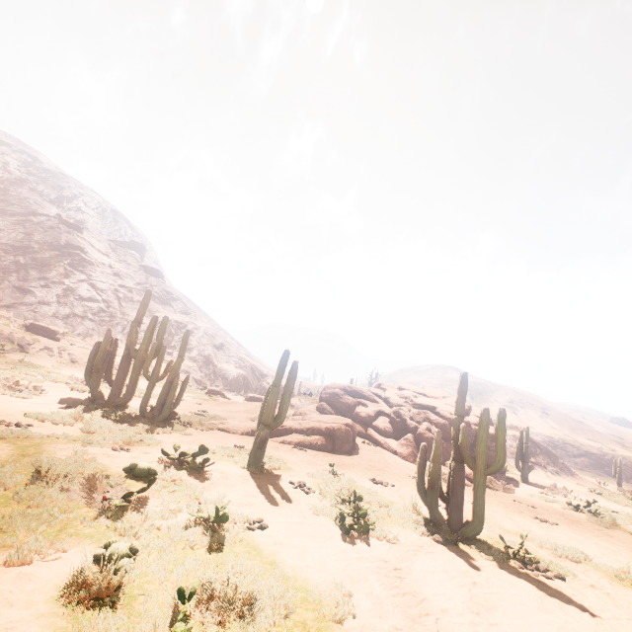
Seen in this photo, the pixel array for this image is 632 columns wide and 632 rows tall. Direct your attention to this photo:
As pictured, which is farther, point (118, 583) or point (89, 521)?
point (89, 521)

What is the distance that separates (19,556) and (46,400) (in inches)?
445

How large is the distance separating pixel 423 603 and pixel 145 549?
383 centimetres

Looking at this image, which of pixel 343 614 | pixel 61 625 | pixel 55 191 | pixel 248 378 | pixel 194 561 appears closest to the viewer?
pixel 61 625

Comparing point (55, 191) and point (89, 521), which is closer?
point (89, 521)

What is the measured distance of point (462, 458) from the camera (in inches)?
314

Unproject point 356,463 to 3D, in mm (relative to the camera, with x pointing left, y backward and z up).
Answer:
(-1758, -13555, -6333)

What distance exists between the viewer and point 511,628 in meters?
4.23

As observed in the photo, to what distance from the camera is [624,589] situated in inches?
256

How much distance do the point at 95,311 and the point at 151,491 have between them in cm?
4281

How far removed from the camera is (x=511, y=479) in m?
20.3

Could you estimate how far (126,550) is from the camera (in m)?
3.76

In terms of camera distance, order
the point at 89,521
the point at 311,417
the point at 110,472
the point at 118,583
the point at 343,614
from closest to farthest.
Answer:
1. the point at 118,583
2. the point at 343,614
3. the point at 89,521
4. the point at 110,472
5. the point at 311,417

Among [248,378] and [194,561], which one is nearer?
[194,561]

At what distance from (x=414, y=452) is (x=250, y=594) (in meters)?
15.9

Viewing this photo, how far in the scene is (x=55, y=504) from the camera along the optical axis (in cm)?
478

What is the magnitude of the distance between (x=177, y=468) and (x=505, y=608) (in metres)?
6.66

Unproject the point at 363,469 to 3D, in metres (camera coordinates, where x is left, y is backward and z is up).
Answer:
(-1.92, -12.65, -6.15)

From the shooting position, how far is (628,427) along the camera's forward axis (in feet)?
250

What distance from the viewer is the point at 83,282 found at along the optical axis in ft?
141

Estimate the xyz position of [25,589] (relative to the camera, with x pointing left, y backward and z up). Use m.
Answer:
(2.82, -3.07, -2.65)

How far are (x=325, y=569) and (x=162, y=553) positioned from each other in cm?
234

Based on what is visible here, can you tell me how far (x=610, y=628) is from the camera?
481 centimetres
